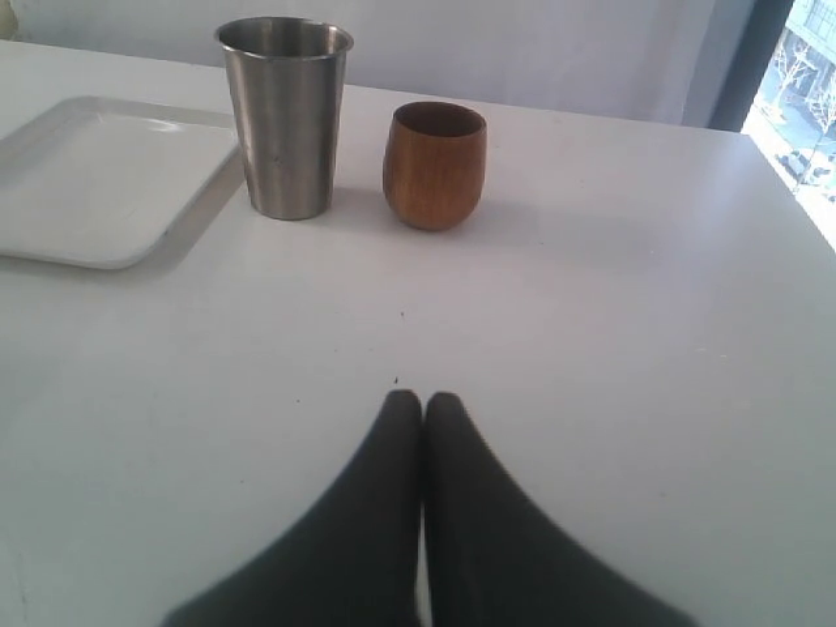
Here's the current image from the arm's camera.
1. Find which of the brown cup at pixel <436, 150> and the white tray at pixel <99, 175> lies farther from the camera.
The white tray
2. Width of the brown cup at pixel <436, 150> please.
Approximately 7.3 centimeters
